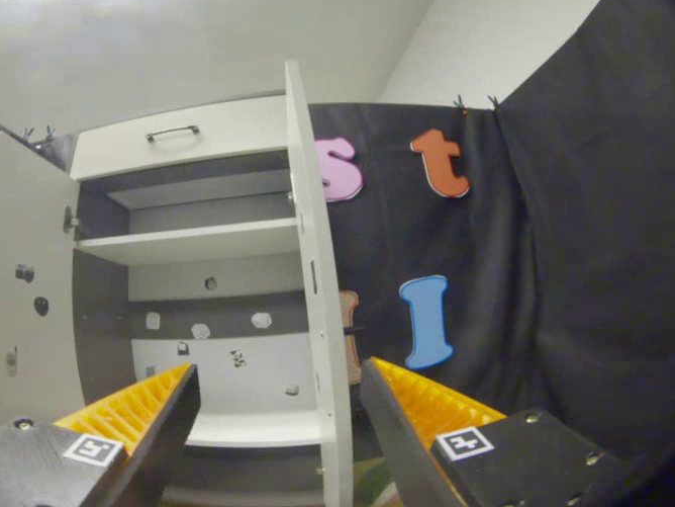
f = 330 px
farthest of the point at 474,298 and the white ceiling @ 233,11 ... white ceiling @ 233,11
depth to the point at 356,413 (m) ... 0.888
the point at 53,330 distance from viewpoint (m) ... 0.404
camera range to the point at 458,146 (m) ... 1.115
the point at 332,95 depth (from camera) (m) ... 2.654
measured distance the point at 356,413 to the white ceiling @ 233,11 (m) ... 2.524
